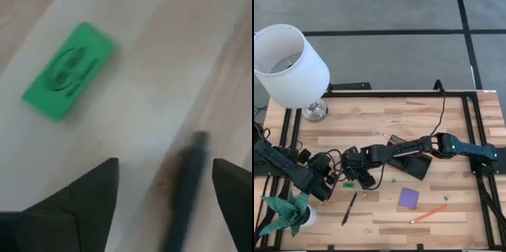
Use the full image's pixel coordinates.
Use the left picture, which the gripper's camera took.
In the wrist camera image, what side-to-side and up-down translation aligns the tool tip with the black pen at <186, 188>? Measure in cm. Roughly is fine. -> 1 to the right / 2 down
